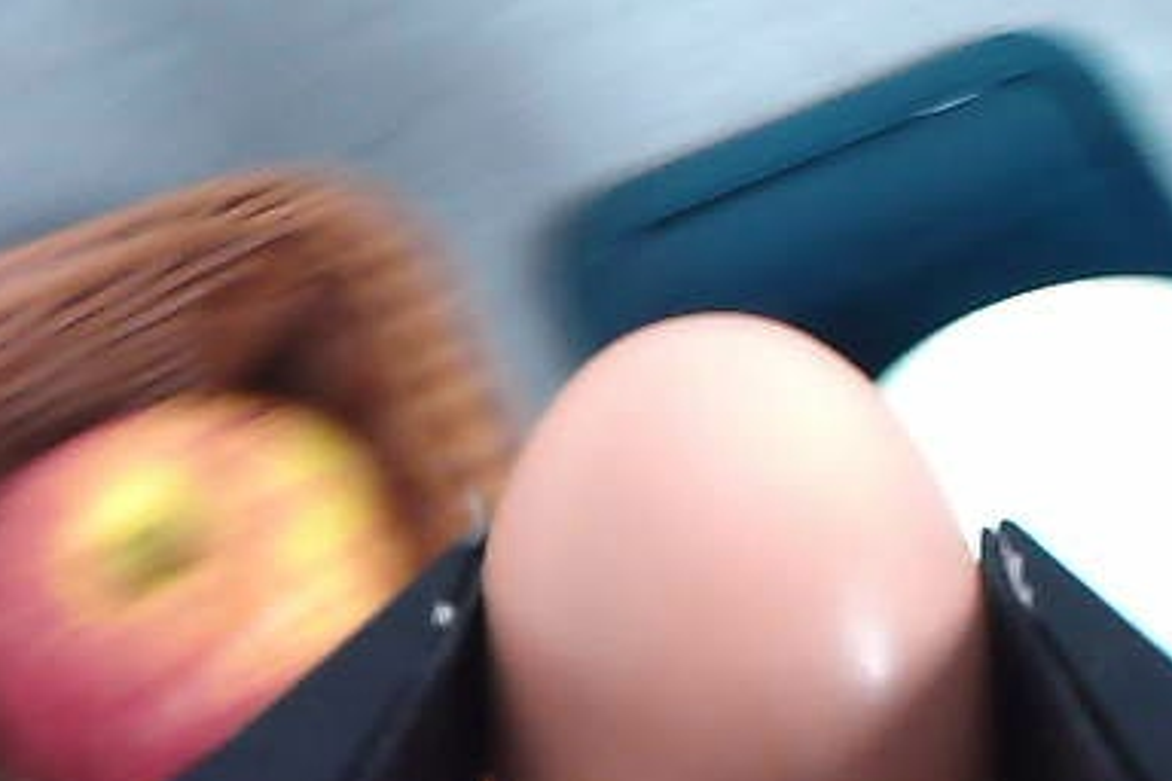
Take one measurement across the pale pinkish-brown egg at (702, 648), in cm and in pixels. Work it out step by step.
Actual size ≈ 3.8 cm
Edges: (496, 659), (984, 635)
Size in the image = √((984 − 496)² + (659 − 635)²) = 489 px
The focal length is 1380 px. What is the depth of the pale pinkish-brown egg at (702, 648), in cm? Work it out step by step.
Depth = focal length × actual size ÷ size in the image = 1380 × 3.8 ÷ 489 = 10.7 cm
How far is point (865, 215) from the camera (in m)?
0.360
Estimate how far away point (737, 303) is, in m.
0.345
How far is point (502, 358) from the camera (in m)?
0.331
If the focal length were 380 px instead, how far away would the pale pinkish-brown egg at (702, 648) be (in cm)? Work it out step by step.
Depth = focal length × actual size ÷ size in the image = 380 × 3.8 ÷ 489 = 3.0 cm
